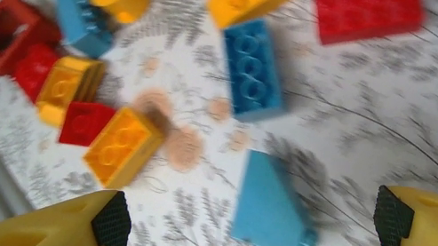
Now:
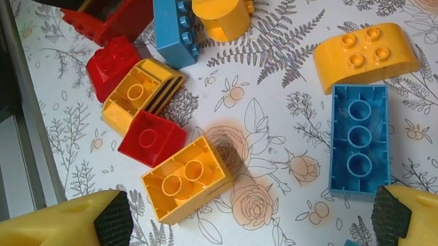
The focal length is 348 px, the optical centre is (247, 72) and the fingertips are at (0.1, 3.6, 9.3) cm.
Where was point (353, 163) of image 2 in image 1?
[250, 90]
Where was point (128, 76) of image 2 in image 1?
[50, 76]
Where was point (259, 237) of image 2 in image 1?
[195, 175]
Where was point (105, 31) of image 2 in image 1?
[20, 44]
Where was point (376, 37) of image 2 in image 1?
out of view
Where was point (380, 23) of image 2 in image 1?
out of view
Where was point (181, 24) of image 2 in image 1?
[84, 16]
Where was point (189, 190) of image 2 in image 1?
[123, 154]
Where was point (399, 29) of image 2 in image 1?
out of view
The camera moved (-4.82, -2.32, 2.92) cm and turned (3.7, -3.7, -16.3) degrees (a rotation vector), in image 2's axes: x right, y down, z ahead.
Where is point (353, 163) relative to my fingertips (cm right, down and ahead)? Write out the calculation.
Same point in image 1: (250, 90)
Lens distortion: small
Corrected for the turn = (250, 90) rotated by (-3.7, 3.7, 16.3) degrees = (264, 116)
Parallax in x = 264 - 353 = -89 px
Pixels from centre = 264 - 247 = 17 px
Depth = (focal length × move right - pixels from centre × move ahead) / parallax = (348 × (-4.82) - 17 × 2.92) / (-89) = (-1677.36 - 49.64) / (-89) = -1727 / (-89) = 19.4 cm
Right of the camera = (x - centre x) × depth / focal length = (353 - 247) × 19.4 / 348 = 5.9 cm
Down from the camera = (y - centre y) × depth / focal length = (163 - 72) × 19.4 / 348 = 5.1 cm
Offset = (right, down, depth) - fingertips = (5.9, 5.1, 19.4) - (0.1, 3.6, 9.3) = (5.8, 1.5, 10.1) cm
Between the fingers? no
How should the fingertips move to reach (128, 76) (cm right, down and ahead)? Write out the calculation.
Same point in image 1: (50, 76)
Lens distortion: small
Corrected for the turn = (50, 76) rotated by (-3.7, 3.7, 16.3) degrees = (82, 47)
Parallax in x = 82 - 128 = -46 px
Pixels from centre = 82 - 247 = -165 px
Depth = (focal length × move right - pixels from centre × move ahead) / parallax = (348 × (-4.82) - (-165) × 2.92) / (-46) = (-1677.36 - (-481.8)) / (-46) = -1195.56 / (-46) = 26.0 cm
Right of the camera = (x - centre x) × depth / focal length = (128 - 247) × 26.0 / 348 = -8.9 cm
Down from the camera = (y - centre y) × depth / focal length = (76 - 72) × 26.0 / 348 = 0.3 cm
Offset = (right, down, depth) - fingertips = (-8.9, 0.3, 26.0) - (0.1, 3.6, 9.3) = (-9.0, -3.3, 16.7) cm
Between the fingers? no
